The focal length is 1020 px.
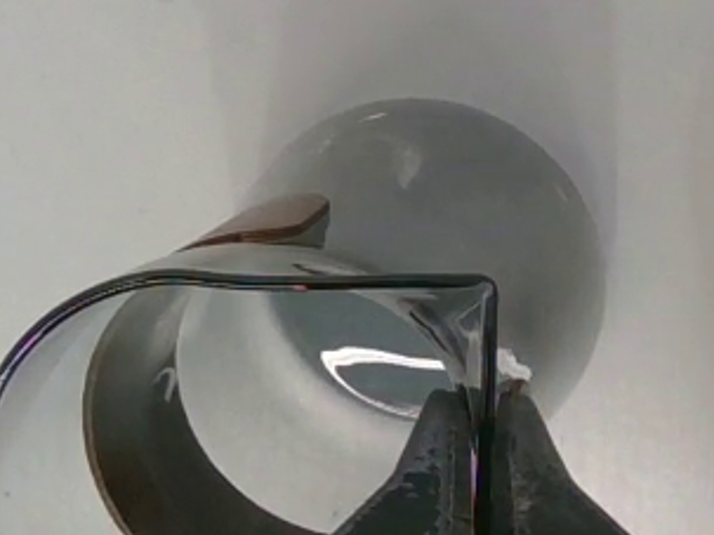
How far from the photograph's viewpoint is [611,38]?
23.2 cm

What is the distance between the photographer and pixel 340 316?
0.575 feet

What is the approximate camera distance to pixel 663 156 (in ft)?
0.772

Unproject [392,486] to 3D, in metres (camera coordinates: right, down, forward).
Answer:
(0.004, 0.023, 0.105)

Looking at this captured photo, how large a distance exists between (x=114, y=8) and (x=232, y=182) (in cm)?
5.0

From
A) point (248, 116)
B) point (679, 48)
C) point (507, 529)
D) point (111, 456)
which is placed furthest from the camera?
point (248, 116)

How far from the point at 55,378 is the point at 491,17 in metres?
0.137

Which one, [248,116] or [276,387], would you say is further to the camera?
[248,116]

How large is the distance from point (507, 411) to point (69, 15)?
0.180m

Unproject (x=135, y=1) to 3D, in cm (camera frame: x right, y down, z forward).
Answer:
(-5.3, -6.5, 25.8)

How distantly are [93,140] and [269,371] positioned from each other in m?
0.121

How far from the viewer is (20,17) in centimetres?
26.7

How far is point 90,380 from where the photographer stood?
152 millimetres

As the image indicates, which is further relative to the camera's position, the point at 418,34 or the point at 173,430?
the point at 418,34

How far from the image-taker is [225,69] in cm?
25.7

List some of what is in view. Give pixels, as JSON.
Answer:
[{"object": "glass carafe", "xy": [199, 439]}]

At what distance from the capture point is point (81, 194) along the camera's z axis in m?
0.277

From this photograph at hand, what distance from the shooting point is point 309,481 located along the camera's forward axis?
170 millimetres
